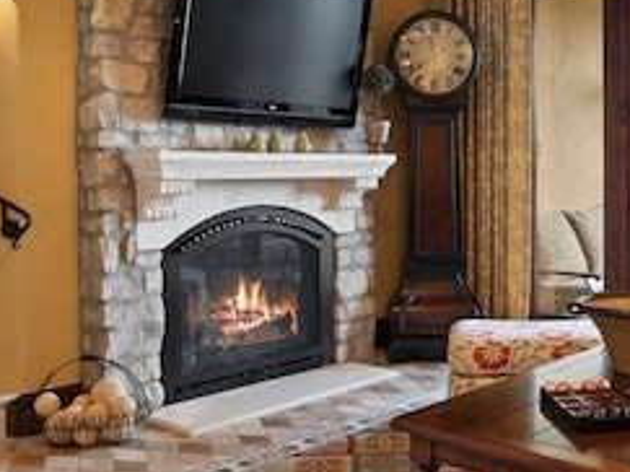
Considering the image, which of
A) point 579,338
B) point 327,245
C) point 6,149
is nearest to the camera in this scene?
point 579,338

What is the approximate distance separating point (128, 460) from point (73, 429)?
300 millimetres

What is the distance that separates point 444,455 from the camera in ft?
6.92

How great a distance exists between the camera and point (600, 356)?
270 centimetres

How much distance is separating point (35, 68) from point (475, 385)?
7.66ft

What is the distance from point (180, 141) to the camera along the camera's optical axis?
413 cm

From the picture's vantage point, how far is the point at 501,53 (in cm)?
508

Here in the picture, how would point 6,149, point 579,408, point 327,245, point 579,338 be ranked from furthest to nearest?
point 327,245 > point 6,149 > point 579,338 > point 579,408

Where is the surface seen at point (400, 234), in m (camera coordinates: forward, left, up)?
(5.46, -0.58, 0.01)

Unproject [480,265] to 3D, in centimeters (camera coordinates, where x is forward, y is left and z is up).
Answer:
(528, -109, -19)

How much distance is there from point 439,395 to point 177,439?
1313 mm

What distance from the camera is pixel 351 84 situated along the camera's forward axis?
4.77 metres

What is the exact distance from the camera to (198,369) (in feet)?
14.1

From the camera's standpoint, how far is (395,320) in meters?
4.99

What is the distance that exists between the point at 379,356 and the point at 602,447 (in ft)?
10.8

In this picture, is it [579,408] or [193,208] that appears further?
[193,208]

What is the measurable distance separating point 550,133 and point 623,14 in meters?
0.86

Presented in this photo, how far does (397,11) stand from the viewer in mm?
5384

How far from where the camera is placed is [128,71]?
3.92m

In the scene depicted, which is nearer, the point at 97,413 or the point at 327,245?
the point at 97,413

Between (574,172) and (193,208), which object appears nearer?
(193,208)

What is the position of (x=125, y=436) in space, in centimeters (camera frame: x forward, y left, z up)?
(368, 77, -84)

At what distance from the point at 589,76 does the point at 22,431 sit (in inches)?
141
